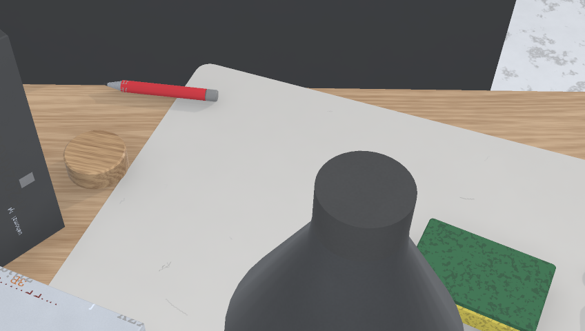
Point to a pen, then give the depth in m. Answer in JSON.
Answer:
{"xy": [165, 90], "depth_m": 0.701}

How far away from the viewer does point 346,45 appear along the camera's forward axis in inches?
43.66

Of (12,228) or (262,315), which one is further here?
(12,228)

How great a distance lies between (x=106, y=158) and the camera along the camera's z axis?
62.7 centimetres

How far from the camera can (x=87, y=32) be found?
1.085 metres

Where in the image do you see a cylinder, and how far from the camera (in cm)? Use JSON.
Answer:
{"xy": [96, 159], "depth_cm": 62.5}

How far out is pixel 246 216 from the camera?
61.6cm

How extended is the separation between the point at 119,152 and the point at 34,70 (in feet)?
1.873

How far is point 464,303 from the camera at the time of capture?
1.767 ft

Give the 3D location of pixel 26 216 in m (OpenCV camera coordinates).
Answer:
(-0.193, 0.037, 0.566)

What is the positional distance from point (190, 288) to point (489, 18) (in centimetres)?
68.2

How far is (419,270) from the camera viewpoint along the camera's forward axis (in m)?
0.250

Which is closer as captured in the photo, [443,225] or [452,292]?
[452,292]

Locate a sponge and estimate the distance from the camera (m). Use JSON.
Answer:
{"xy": [487, 278], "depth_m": 0.553}

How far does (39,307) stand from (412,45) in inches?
29.99

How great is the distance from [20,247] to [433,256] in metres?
0.305

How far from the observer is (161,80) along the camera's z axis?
1152 mm

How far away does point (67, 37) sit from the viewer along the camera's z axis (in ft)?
3.582

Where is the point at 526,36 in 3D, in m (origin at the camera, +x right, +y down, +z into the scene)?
(0.608, -0.337, 2.026)

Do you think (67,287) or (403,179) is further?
(67,287)
